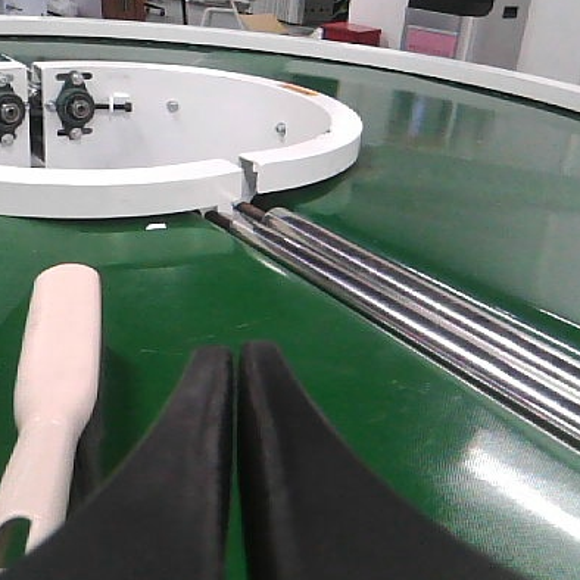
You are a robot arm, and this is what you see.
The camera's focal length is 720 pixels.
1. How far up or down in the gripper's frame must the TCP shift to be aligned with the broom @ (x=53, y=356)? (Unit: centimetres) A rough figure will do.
Down by 12 cm.
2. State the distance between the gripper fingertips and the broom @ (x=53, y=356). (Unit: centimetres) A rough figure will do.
25 cm.
